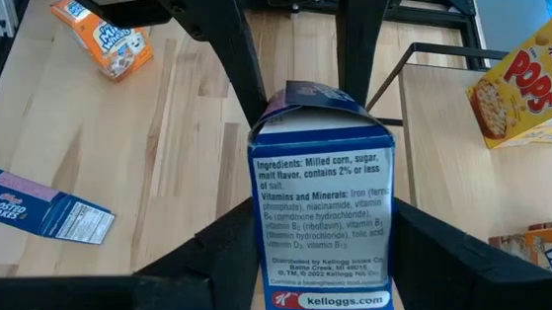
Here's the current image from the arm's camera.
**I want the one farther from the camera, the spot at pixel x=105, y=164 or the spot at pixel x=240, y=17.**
the spot at pixel x=105, y=164

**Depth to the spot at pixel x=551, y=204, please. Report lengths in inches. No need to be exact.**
12 inches

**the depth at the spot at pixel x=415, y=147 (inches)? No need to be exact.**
13 inches

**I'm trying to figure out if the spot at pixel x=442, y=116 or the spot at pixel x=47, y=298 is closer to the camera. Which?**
the spot at pixel x=47, y=298

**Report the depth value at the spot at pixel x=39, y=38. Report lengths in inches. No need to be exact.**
20 inches

